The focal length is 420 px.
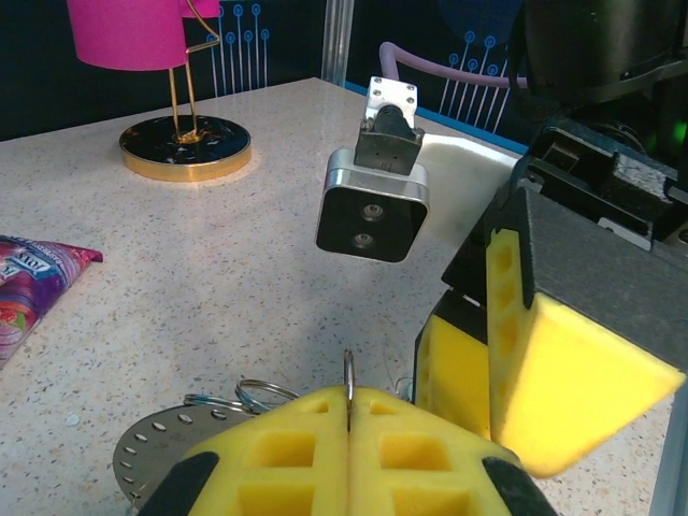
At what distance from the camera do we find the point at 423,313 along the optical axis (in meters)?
0.348

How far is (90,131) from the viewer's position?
54.9 cm

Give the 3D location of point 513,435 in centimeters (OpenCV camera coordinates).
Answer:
(3.8, 4.0, 9.4)

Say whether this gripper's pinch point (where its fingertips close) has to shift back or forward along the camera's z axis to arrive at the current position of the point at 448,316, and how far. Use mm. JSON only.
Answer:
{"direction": "forward", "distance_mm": 76}

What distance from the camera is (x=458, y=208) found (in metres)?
0.169

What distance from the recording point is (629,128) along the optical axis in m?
0.173

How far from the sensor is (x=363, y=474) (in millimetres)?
59

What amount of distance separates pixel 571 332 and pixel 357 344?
235 mm

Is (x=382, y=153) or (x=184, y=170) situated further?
(x=184, y=170)

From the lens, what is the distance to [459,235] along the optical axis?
0.175 meters

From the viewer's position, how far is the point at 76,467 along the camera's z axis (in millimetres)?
226

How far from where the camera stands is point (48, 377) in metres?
0.265

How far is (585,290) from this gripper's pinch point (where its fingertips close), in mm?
60

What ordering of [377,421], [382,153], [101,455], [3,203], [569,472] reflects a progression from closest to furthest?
[377,421]
[382,153]
[101,455]
[569,472]
[3,203]

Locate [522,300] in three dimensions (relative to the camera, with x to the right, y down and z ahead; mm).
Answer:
(42, 10, 98)

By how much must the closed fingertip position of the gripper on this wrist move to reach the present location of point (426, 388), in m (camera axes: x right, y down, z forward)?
(0.029, 0.014, 0.061)

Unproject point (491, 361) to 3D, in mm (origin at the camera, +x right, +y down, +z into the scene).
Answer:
(38, 27, 107)

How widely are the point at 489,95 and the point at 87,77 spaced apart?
0.608 metres

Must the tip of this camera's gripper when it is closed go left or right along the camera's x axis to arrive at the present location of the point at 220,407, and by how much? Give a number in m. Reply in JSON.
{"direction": "left", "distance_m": 0.031}

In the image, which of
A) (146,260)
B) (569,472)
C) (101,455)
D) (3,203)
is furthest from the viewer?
(3,203)

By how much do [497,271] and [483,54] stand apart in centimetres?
68.7

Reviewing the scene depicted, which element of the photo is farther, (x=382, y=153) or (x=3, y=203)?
(x=3, y=203)

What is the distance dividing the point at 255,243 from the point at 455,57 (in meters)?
0.536

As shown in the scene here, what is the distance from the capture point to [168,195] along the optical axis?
1.472ft

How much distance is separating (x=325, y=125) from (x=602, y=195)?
571mm

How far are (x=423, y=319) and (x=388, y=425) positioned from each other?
276 mm

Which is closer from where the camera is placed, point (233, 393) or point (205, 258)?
point (233, 393)
